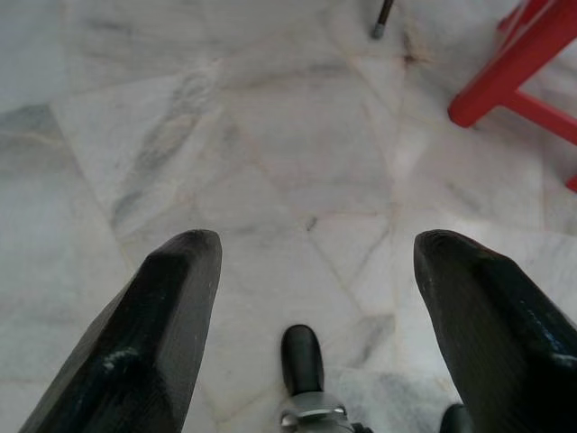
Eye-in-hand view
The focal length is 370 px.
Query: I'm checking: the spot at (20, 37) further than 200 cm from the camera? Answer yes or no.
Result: no
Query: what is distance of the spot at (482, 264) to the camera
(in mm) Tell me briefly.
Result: The spot at (482, 264) has a depth from the camera of 72 mm.
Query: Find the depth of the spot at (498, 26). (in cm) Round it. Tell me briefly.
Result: Looking through the camera, the spot at (498, 26) is about 90 cm away.
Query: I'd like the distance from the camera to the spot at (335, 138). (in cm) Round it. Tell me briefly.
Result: The spot at (335, 138) appears at a camera distance of 79 cm.
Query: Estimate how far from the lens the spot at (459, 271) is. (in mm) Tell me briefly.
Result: The camera sees the spot at (459, 271) at a depth of 77 mm.
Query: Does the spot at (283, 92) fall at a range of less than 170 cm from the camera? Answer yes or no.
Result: yes
